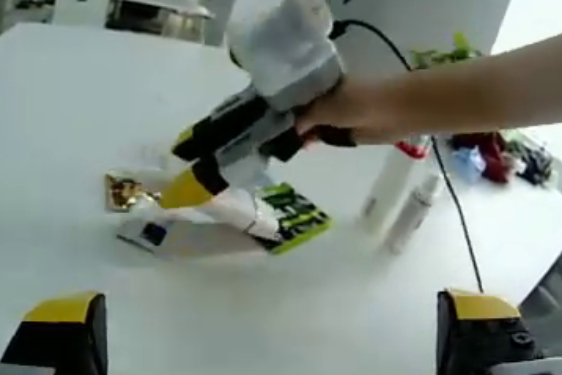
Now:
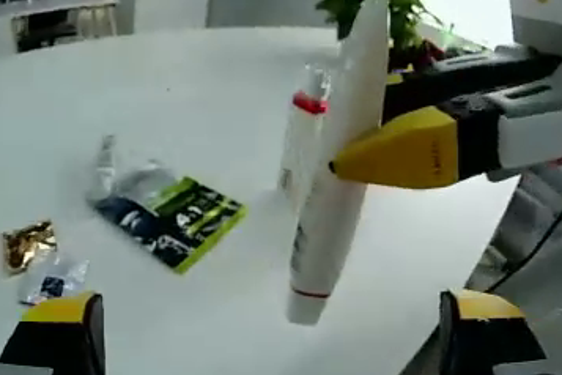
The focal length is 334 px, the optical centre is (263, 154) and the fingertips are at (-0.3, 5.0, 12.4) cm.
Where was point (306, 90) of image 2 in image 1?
[410, 138]
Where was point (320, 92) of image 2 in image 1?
[418, 142]
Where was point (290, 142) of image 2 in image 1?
[383, 176]
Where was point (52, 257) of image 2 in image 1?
[155, 209]
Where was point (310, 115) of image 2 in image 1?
[409, 158]
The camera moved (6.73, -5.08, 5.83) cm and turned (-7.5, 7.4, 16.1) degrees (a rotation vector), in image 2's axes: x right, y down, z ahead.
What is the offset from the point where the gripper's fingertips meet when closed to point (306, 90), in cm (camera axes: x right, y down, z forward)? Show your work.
Match in image 1: (410, 138)
Lens distortion: too large to triangulate
Estimated depth ≈ 34.4 cm
Right of the camera = (x - centre x) * depth / focal length = (306 - 263) * 34.4 / 334 = 4.4 cm
Down from the camera = (y - centre y) * depth / focal length = (90 - 154) * 34.4 / 334 = -6.6 cm
From the fingertips = (right, down, depth) - fingertips = (4.4, -6.6, 34.4) - (-0.3, 5.0, 12.4) = (4.7, -11.6, 22.0) cm
Between the fingers? no
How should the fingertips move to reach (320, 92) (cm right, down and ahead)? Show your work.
Match in image 1: (418, 142)
Lens distortion: too large to triangulate
Estimated depth ≈ 34.1 cm
Right of the camera ≈ 5.9 cm
Down from the camera ≈ -6.5 cm
From the fingertips = (right, down, depth) - fingertips = (5.9, -6.5, 34.1) - (-0.3, 5.0, 12.4) = (6.2, -11.5, 21.7) cm
Between the fingers? no
